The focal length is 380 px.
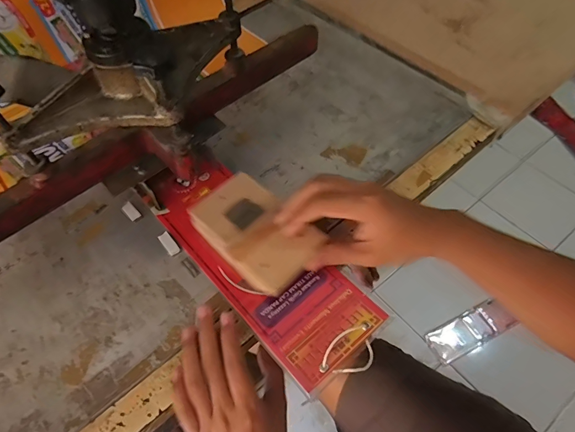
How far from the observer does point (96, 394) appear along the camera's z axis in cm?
32.7

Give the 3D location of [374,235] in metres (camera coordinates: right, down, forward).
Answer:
(0.080, 0.019, 0.359)

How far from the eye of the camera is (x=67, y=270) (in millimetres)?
394

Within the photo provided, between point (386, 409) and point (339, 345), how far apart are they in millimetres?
238

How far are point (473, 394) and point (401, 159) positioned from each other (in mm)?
350

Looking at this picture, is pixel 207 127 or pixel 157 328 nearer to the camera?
pixel 157 328

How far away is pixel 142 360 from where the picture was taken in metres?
0.35

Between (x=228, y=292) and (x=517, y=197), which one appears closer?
(x=228, y=292)

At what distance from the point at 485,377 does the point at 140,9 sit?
136.6cm

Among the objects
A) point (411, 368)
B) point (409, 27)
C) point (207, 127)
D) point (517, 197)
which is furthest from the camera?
point (517, 197)

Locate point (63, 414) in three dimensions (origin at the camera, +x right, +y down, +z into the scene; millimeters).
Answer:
(-201, 178, 316)

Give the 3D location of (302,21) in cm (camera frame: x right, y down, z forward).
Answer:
(2.3, -31.7, 63.8)

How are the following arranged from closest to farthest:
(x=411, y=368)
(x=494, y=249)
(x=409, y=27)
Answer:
(x=494, y=249) → (x=411, y=368) → (x=409, y=27)

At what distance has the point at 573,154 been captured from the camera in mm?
1747

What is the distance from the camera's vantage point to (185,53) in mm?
363

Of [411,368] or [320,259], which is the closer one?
[320,259]

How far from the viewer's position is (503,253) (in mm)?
400

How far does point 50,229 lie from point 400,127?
45.6 cm

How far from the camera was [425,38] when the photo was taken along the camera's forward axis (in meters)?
0.62

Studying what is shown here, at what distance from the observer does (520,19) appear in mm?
643

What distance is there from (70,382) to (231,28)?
0.38m

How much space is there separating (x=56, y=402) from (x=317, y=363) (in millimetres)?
239

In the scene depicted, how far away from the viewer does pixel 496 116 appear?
0.54m
